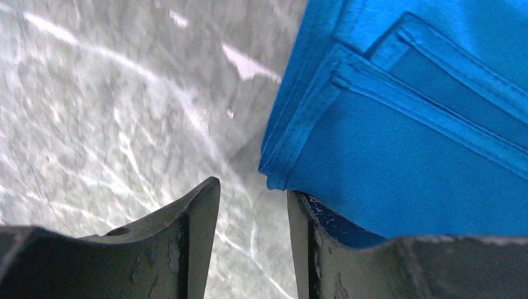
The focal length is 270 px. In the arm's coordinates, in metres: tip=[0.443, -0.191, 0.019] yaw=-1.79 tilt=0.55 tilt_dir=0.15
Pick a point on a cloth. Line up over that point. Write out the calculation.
Cloth: at (396, 134)
Going straight down, the gripper lands at: (255, 177)
Offset right in the picture ≈ 0.070 m
Offset up in the picture ≈ 0.033 m
Picture right, in the arm's axes = (cos(yaw), sin(yaw)) = (cos(-1.79), sin(-1.79)) = (-0.217, -0.976)
Picture up, in the arm's axes = (-sin(yaw), cos(yaw)) = (0.976, -0.217)
Move = offset right × picture right + offset up × picture up = 0.070 × (-0.217, -0.976) + 0.033 × (0.976, -0.217) = (0.017, -0.075) m
Target = tip + move = (0.443, -0.191) + (0.017, -0.075) = (0.460, -0.266) m
Length of the move = √(0.017² + (-0.075)²) = 0.077 m
Lined up before the move (within 0.02 m)? 0.077 ≥ 0.02, so no
